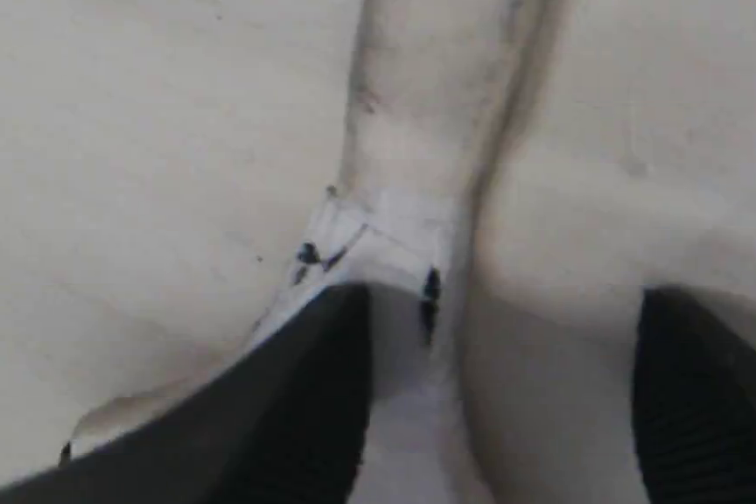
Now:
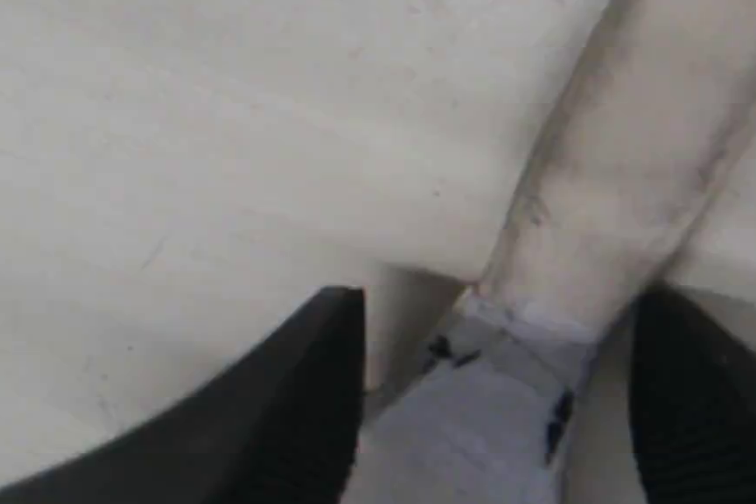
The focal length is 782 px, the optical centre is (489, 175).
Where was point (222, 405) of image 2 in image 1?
on the gripper
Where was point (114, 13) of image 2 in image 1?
out of view
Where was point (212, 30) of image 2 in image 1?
out of view
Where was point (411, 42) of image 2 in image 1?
out of view
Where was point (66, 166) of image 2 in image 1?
out of view
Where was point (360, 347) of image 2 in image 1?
on the gripper
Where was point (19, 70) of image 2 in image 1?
out of view
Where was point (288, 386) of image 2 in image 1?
on the gripper
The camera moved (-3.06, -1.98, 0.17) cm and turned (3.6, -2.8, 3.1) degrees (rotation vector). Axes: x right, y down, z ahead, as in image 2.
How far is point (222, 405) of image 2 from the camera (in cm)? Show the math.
Same point in image 1: it moves with the camera, so can't triangulate
Depth ≈ 8.1 cm
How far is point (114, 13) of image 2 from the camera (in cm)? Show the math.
Same point in image 1: out of view, so can't triangulate
Depth ≈ 14.1 cm
